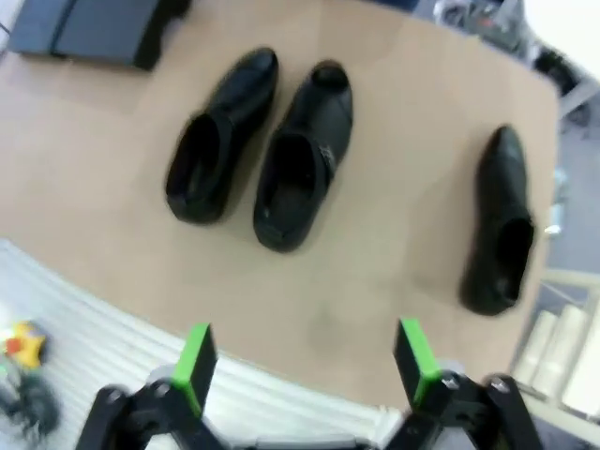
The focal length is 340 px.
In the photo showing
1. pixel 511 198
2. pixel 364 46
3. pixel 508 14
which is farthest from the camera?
pixel 508 14

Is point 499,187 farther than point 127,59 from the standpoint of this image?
No

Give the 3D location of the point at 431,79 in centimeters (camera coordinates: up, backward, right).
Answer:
(23.5, -46.5, 20.1)

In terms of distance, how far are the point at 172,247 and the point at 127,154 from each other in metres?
0.170

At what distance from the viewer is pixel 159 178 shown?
46.6cm

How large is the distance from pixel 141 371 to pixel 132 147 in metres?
0.411

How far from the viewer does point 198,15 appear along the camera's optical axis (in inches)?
19.53

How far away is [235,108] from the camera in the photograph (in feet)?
1.299

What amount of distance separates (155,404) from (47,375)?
2.522ft

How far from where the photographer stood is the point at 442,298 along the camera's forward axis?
0.430m

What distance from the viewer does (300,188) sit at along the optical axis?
39.7cm

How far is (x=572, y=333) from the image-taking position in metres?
0.900

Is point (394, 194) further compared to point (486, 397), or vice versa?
point (394, 194)

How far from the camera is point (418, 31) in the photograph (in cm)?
47.5

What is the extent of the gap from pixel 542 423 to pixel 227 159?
1826mm

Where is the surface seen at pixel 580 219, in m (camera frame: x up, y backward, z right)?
(0.058, -1.280, 1.377)

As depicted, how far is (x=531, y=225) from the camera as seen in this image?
0.342 m

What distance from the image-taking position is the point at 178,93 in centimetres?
48.0

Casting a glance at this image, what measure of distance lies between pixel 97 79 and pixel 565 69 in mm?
2048

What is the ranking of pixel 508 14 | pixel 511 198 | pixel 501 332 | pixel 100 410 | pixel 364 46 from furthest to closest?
pixel 508 14, pixel 364 46, pixel 501 332, pixel 511 198, pixel 100 410

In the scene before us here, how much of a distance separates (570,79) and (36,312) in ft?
7.790

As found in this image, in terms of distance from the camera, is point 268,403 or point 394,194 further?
point 268,403

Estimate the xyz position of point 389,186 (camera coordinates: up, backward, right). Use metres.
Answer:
(0.062, -0.451, 0.120)
